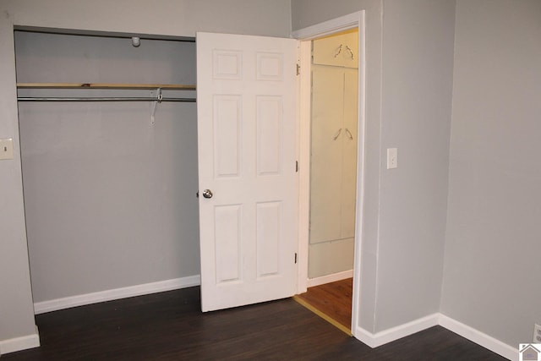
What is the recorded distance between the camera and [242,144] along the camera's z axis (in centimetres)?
324

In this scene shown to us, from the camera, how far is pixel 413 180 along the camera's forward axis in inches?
113

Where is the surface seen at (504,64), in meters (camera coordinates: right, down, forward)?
(1.36, -0.67, 2.62)

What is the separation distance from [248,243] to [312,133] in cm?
104

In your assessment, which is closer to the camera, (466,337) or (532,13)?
(532,13)

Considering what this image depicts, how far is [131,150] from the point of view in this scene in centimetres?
348

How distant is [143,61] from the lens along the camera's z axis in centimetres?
345

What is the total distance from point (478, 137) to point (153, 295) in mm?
2666

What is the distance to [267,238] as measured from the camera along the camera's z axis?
3418 mm

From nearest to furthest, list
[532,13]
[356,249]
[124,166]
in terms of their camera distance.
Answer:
1. [532,13]
2. [356,249]
3. [124,166]

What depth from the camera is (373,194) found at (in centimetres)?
278

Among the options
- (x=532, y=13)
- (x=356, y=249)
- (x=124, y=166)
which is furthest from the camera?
(x=124, y=166)

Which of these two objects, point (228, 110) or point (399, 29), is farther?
point (228, 110)

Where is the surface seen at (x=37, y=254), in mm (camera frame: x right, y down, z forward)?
(-1692, 534, 3275)

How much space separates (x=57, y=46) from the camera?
125 inches

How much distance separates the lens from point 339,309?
340cm

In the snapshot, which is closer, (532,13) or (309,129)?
(532,13)

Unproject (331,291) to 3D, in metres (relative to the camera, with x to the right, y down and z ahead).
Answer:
(0.51, 0.92, 3.76)

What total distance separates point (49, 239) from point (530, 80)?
331 centimetres

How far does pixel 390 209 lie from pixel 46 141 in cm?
242

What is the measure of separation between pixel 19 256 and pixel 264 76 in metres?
1.98

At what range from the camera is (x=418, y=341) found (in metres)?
2.91

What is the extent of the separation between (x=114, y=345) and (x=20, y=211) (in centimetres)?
101
